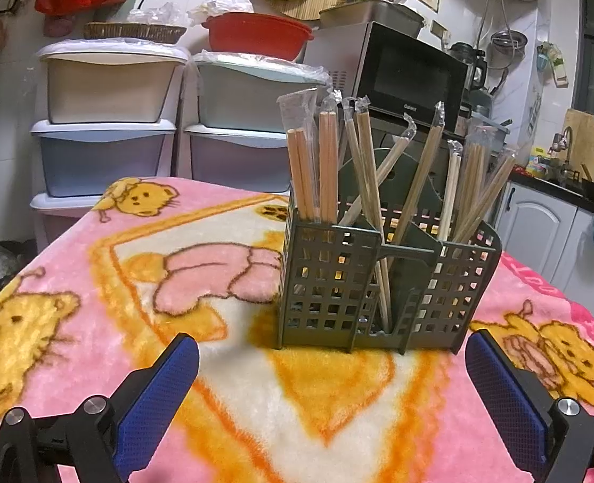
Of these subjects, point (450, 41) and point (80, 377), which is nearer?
point (80, 377)

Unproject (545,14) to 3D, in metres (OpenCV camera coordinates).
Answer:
(1.637, -1.590, 1.342)

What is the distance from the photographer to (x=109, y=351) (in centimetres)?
21.2

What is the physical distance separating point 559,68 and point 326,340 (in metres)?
2.47

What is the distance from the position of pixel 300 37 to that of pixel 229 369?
2.680ft

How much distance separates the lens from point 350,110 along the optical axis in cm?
25.0

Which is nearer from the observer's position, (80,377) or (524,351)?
(80,377)

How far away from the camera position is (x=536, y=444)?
0.05 meters

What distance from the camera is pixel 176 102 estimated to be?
698mm

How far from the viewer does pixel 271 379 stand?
0.22m

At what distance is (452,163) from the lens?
298mm

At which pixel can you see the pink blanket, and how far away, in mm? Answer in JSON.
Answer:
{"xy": [62, 336], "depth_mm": 210}

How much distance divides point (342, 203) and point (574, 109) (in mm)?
2336

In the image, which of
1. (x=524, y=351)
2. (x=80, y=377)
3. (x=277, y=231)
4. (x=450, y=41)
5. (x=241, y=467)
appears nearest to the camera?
(x=241, y=467)

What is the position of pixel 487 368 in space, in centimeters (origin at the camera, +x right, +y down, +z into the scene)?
(5.9, 4.0, 8.5)

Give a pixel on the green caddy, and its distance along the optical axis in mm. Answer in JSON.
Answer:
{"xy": [384, 282], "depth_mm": 257}

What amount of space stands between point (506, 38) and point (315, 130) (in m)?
2.15

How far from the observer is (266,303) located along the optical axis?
317mm

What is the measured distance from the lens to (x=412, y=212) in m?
0.29
